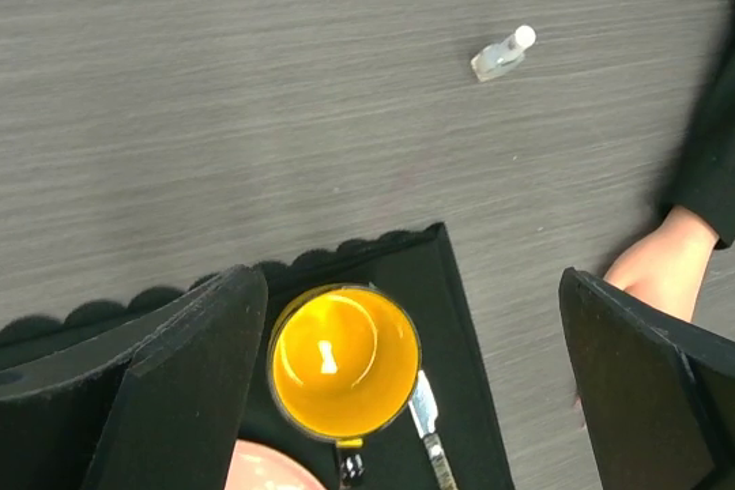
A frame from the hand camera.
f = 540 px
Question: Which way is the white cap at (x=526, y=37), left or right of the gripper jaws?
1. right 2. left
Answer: 1

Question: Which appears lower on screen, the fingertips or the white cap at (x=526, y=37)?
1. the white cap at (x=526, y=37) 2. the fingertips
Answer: 2

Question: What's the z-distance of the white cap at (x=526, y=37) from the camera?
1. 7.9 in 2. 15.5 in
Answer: 2

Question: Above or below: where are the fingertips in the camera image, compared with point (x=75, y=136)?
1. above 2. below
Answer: 2

